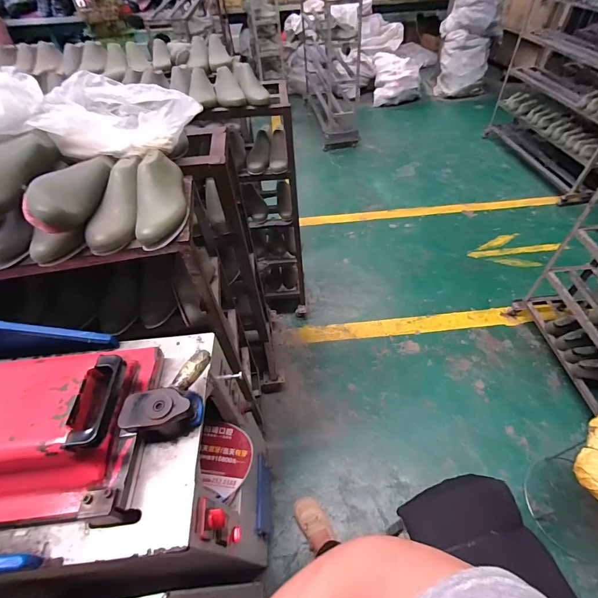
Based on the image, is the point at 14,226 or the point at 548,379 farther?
the point at 548,379

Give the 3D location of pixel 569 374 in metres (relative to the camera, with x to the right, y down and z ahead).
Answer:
(1.253, 0.348, 1.442)

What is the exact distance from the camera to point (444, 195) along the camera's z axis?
251.2cm

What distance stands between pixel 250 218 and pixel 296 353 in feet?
2.210

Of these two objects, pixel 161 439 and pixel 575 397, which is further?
pixel 575 397

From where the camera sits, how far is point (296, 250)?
1516 mm

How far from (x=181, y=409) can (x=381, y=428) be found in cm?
106.7

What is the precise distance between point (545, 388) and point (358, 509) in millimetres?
1046

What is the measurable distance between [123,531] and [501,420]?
4.862 ft

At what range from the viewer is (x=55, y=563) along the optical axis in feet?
1.688

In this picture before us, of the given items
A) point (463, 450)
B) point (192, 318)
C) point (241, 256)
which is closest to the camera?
point (192, 318)

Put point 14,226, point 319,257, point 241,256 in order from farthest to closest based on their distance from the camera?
1. point 319,257
2. point 241,256
3. point 14,226

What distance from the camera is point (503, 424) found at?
1.404m

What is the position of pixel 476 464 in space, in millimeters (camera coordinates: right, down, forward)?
(737, 687, 1318)

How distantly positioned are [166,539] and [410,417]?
1173 mm

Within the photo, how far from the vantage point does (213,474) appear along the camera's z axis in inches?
34.14

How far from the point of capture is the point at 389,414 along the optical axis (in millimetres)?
1460

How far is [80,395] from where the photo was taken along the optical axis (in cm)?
54.3

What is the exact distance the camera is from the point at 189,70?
3.705 ft

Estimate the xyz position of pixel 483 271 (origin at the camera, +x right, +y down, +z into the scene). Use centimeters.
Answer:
(121.5, -18.2, 209.8)

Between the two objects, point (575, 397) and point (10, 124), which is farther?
point (575, 397)

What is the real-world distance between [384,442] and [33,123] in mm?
1447

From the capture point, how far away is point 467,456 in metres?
1.340
